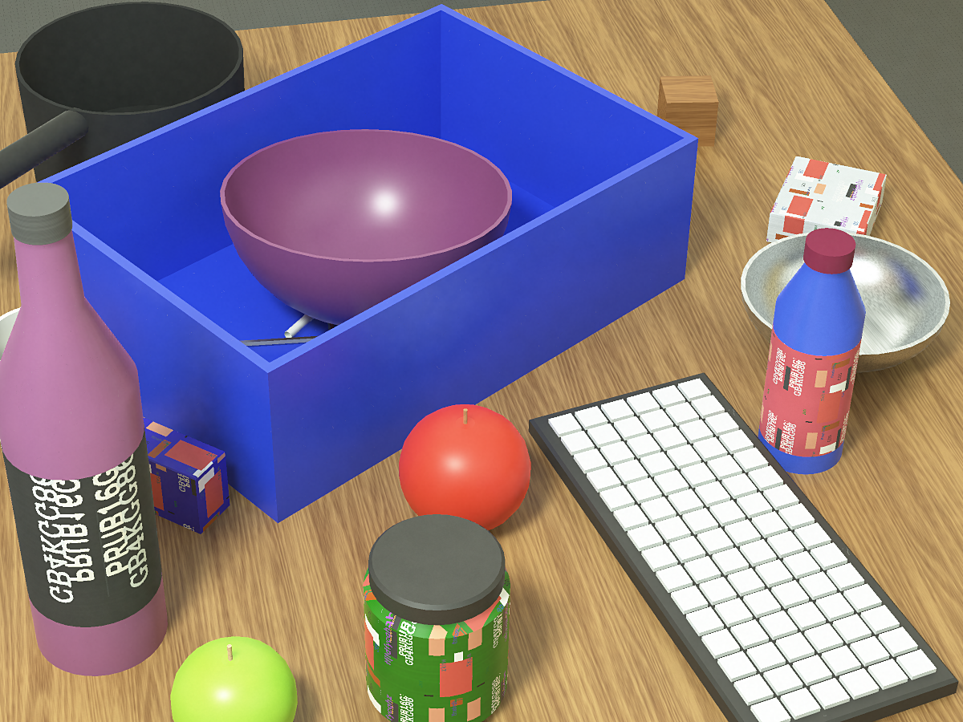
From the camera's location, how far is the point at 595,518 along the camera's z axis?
1221mm

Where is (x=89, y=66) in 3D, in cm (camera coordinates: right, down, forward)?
(-31.1, -23.4, 156.8)

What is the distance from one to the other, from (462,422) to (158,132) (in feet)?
1.086

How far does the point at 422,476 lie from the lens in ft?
3.875

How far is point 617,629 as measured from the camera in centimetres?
116.0

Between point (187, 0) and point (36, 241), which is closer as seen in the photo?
point (36, 241)

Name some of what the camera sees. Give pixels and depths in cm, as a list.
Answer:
- jar (436, 621): 103.7 cm
- cube (689, 106): 155.2 cm

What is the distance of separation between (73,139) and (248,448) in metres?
0.329

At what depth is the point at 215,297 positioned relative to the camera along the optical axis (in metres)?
1.405

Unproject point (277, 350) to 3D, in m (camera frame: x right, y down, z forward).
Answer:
(-0.141, -0.007, 1.358)

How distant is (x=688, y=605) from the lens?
3.783 feet

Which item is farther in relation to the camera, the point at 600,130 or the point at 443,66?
the point at 443,66

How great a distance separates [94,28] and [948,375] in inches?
27.96

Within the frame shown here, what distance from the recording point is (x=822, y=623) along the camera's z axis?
1146 mm

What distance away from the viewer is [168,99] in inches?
63.04

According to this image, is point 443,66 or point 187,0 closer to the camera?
point 443,66

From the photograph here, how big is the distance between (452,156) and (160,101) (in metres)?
0.310

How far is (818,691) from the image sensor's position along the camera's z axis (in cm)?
110.2
